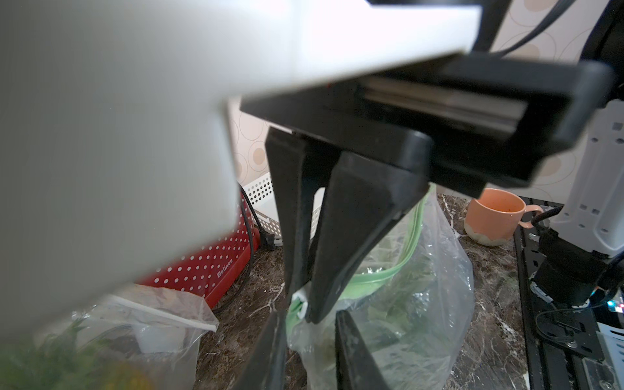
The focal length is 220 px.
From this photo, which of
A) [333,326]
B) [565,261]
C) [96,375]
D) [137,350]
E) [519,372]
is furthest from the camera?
[565,261]

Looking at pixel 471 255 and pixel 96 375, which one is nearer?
pixel 96 375

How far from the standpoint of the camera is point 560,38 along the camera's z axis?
456mm

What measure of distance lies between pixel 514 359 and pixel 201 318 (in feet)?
1.436

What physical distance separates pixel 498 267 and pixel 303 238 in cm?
54.1

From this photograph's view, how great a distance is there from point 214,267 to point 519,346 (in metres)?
0.520

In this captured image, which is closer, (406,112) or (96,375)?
(406,112)

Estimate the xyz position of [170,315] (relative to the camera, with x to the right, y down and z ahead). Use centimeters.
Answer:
(-10.3, 8.2, 15.9)

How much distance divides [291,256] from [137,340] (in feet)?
1.040

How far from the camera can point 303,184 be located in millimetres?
76

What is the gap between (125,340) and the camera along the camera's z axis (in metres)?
0.262

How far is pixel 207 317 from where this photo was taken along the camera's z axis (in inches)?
6.86

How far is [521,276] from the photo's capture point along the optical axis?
1.399 feet

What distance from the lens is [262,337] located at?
7.6 cm

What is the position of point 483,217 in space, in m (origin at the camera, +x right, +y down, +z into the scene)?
(0.363, 0.044, 0.470)

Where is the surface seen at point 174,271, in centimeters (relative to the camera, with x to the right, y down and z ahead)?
(-22.0, 11.4, 34.8)

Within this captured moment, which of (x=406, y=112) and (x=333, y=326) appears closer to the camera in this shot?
(x=406, y=112)

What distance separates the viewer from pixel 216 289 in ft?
1.420

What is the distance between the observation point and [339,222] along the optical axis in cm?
6.9

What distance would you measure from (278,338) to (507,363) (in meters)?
0.429

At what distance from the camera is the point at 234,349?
37.1 cm

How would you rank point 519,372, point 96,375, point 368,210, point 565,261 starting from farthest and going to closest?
point 565,261
point 519,372
point 96,375
point 368,210

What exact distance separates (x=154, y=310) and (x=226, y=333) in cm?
28.2
